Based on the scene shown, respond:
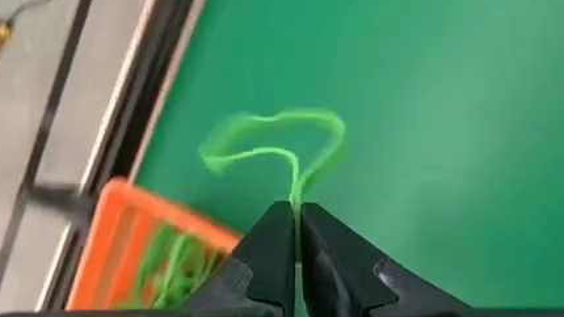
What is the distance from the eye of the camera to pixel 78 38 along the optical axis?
1635mm

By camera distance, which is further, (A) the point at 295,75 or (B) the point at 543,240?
(A) the point at 295,75

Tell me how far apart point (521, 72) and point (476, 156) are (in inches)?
1.75

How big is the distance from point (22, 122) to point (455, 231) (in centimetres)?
196.7

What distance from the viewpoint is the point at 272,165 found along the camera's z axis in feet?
0.858

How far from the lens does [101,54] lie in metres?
1.561

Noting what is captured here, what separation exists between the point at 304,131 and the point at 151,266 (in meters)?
0.126

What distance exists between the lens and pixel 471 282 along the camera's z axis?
0.684ft

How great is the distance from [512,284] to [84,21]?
1.777 metres

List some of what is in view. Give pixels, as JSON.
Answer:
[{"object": "green rubber band", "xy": [280, 140]}]

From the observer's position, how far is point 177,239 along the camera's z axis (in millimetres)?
251

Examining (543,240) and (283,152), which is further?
(283,152)

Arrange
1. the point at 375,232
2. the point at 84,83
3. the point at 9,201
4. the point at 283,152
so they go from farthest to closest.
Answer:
the point at 9,201 → the point at 84,83 → the point at 283,152 → the point at 375,232

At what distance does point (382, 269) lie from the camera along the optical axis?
7.1 cm

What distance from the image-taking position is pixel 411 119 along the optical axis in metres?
0.227

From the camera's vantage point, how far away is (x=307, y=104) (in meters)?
0.255

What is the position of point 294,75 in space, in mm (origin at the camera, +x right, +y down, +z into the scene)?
(7, -51, 260)

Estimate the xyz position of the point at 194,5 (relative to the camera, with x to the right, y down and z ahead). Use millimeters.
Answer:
(-63, -109, 299)
